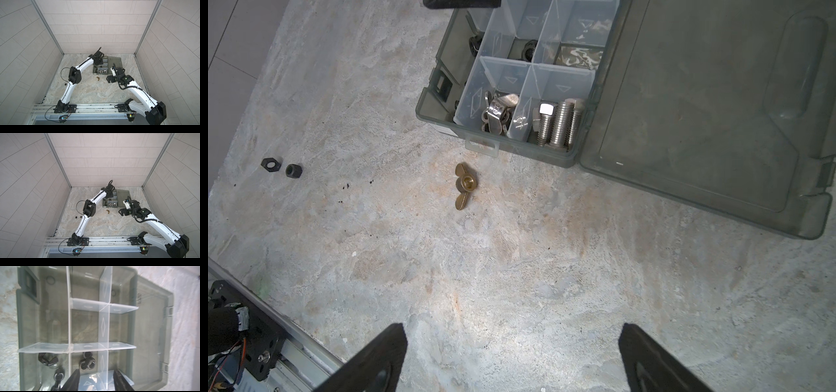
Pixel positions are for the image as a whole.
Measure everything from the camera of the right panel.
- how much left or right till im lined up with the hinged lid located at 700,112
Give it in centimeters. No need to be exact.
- Right 20 cm.
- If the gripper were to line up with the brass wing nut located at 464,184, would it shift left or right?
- Left.
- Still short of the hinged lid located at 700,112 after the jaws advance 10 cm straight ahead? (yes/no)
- Yes.
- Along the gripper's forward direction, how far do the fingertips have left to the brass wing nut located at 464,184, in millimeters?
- 193 mm.
